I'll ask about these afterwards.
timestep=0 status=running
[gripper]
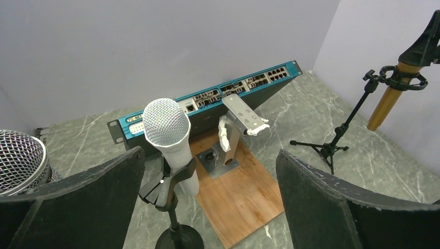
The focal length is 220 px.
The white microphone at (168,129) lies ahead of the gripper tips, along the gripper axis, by 5.7 cm.
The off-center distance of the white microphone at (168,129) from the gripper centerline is 4.5 cm to the left.
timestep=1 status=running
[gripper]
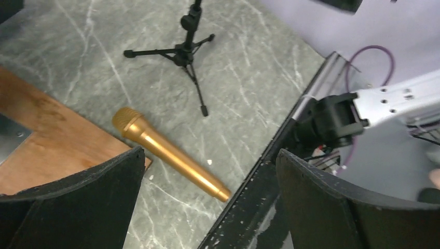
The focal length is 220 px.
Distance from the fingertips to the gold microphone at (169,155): 23.5 cm.
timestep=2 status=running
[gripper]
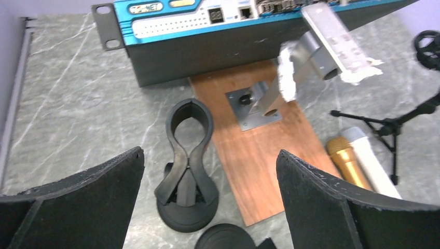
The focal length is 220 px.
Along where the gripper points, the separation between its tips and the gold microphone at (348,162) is 14.5 cm.
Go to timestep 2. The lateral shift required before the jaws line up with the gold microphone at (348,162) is 26.1 cm to the right.
